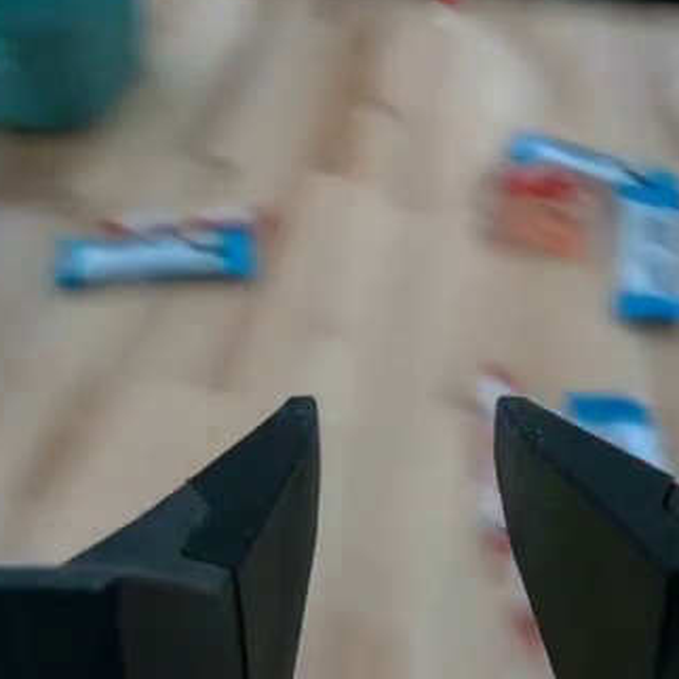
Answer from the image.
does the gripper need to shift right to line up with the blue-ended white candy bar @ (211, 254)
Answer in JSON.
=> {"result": false}
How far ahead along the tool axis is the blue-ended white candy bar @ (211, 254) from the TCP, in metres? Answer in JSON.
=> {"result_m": 0.227}
